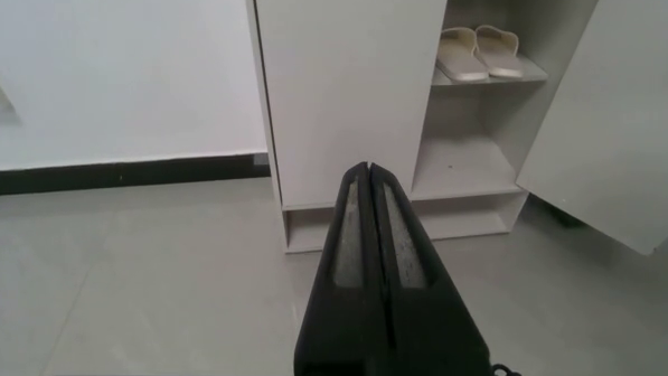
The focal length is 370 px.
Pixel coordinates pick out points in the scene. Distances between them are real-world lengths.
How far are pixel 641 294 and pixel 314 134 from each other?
70.0 centimetres

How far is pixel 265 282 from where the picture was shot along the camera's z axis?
27.43 inches

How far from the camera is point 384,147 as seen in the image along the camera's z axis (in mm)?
576

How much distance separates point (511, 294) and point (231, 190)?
64.2cm

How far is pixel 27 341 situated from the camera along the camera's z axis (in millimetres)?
619

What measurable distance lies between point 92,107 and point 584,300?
1047 mm

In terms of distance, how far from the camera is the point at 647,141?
0.505 metres

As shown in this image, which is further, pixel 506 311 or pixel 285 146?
pixel 506 311

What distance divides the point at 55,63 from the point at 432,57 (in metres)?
0.687

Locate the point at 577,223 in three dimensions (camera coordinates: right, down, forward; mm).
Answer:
(551, 79, 806)

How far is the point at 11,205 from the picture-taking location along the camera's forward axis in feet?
2.734

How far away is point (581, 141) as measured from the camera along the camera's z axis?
1.875 feet

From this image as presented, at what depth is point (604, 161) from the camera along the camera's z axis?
55.8cm

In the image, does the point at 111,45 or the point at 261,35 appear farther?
the point at 111,45

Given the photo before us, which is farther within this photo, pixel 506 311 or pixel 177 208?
pixel 177 208

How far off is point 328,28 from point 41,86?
624mm

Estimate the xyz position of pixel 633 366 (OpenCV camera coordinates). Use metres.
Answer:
(0.504, 0.300, 0.594)

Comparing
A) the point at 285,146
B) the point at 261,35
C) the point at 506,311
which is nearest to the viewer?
the point at 261,35

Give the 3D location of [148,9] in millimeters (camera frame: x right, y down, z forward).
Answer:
(-327, -315, 642)

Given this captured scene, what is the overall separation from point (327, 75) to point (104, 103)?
53.4 cm

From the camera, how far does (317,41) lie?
0.447 m

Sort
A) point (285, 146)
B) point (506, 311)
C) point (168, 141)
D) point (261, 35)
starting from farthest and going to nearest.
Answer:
point (168, 141)
point (506, 311)
point (285, 146)
point (261, 35)

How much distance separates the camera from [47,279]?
2.311 ft
